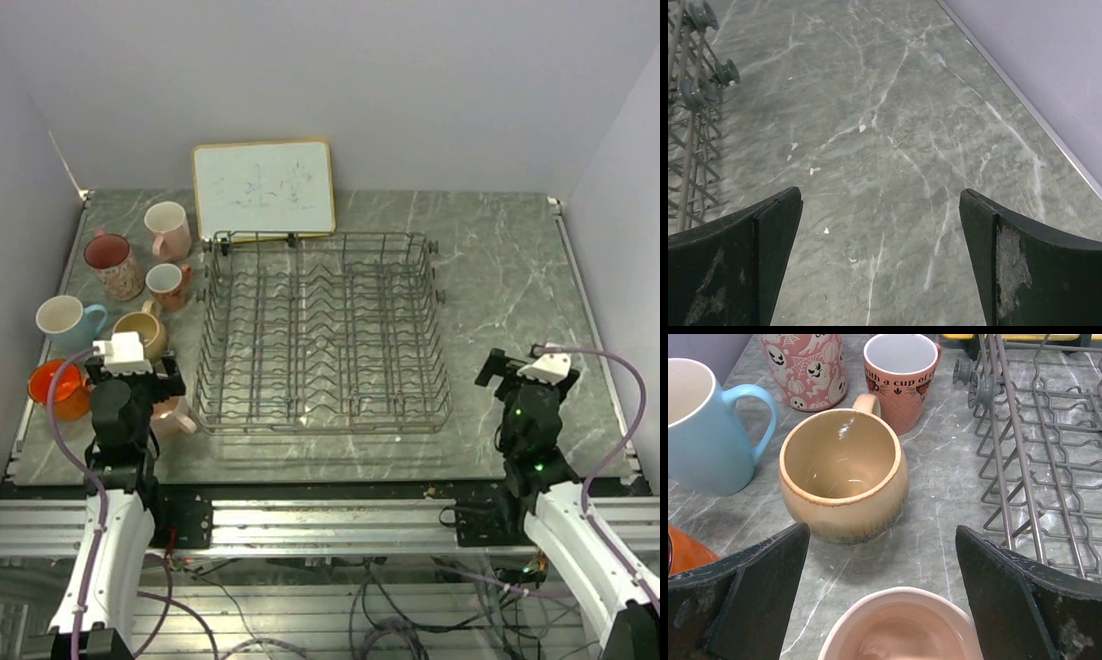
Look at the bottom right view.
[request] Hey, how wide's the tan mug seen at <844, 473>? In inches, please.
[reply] Approx. 3.5 inches
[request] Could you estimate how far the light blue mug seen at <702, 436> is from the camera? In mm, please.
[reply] Approx. 197 millimetres
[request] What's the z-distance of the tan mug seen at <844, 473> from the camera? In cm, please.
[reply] Approx. 25.5 centimetres
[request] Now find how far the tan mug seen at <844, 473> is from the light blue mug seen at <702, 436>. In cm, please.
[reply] Approx. 11.6 centimetres
